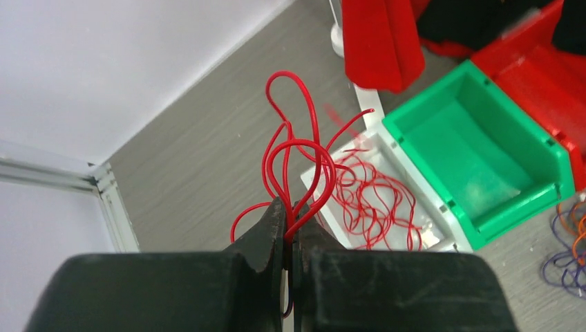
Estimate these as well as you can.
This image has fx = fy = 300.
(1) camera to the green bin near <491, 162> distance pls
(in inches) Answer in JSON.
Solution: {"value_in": 14.9}
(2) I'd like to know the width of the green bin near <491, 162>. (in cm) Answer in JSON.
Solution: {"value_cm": 12.0}
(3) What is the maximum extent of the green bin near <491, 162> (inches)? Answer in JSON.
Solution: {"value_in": 7.1}
